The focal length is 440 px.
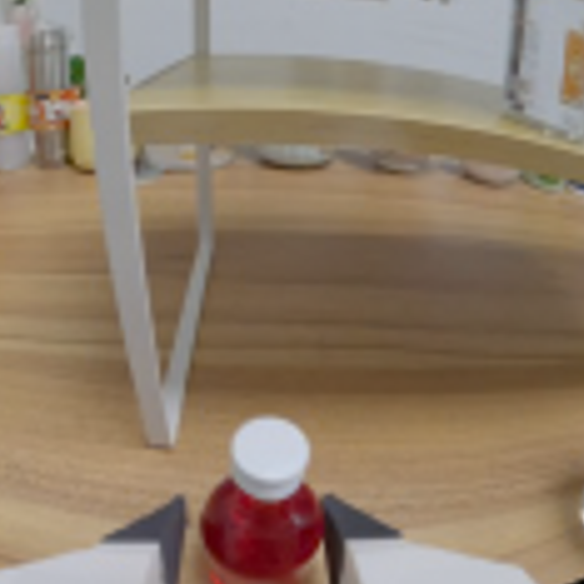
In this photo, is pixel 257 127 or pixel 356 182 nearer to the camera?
pixel 257 127

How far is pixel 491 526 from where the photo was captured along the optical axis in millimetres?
171

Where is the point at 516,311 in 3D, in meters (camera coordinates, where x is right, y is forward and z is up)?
(0.181, 0.316, -0.016)

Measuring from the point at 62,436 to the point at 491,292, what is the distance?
327 millimetres

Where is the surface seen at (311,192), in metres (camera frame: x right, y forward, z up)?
(0.024, 0.478, 0.111)

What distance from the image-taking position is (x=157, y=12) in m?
1.52

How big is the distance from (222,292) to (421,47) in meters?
1.85

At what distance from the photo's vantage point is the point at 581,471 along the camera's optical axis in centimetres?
19.3

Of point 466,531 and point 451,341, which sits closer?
point 466,531

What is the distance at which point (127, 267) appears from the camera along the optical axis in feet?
0.44

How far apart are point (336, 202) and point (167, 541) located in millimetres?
403

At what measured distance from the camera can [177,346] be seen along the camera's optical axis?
25.5 centimetres

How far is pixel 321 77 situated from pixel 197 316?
170 millimetres

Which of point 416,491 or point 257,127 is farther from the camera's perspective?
point 416,491

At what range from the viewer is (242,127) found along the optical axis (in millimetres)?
114

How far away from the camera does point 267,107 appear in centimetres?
11.2

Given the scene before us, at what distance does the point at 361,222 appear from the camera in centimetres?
42.4

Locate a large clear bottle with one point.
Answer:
[556,52]
